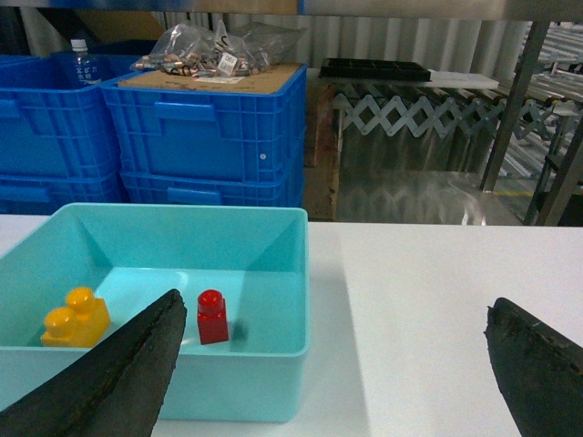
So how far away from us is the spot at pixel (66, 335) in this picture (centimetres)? 35.7cm
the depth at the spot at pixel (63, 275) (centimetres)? 45.5cm
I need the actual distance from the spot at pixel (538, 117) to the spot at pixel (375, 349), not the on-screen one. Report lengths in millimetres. 1530mm
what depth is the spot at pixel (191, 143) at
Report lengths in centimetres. 64.9cm
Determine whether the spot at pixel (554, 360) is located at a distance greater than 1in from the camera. yes
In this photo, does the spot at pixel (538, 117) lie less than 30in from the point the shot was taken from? no
